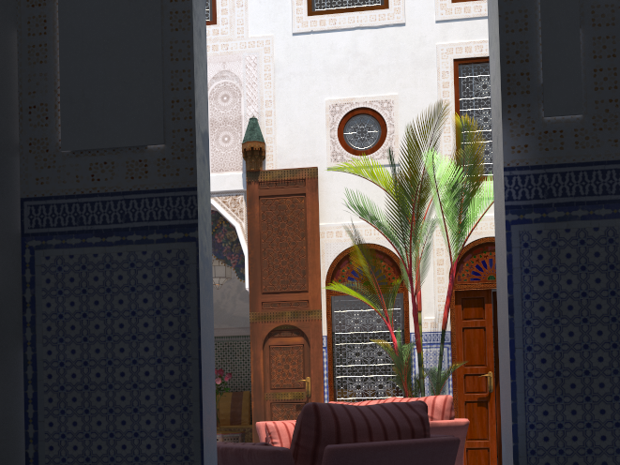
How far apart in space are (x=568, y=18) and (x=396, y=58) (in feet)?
16.4

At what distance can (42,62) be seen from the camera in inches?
81.8

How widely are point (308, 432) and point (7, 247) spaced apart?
106 centimetres

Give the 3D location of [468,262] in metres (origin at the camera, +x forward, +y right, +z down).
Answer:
(6.54, 1.23, 0.24)

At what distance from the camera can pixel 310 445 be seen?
248 cm

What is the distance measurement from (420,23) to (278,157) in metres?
1.51

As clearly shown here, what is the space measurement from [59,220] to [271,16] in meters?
5.34

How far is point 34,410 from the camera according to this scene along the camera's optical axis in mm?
1908

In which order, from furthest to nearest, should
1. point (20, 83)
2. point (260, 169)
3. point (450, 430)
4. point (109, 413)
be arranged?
point (260, 169) > point (450, 430) > point (20, 83) > point (109, 413)

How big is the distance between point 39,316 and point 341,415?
102 cm

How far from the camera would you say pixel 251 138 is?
6.74 meters

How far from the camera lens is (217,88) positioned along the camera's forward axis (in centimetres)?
697

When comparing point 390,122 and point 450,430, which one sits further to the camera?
point 390,122

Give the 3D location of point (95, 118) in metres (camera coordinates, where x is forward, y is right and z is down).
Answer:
(2.03, -0.52, -0.27)

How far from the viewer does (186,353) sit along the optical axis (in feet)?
6.25

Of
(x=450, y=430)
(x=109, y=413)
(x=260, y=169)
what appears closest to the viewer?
(x=109, y=413)

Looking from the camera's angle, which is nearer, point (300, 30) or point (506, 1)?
point (506, 1)

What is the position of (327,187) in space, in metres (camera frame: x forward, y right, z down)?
(6.74, 0.14, -0.34)

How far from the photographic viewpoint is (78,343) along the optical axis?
193 centimetres

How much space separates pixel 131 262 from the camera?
1.96m

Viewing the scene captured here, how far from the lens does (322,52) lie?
6959 millimetres

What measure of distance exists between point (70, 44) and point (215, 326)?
701 centimetres
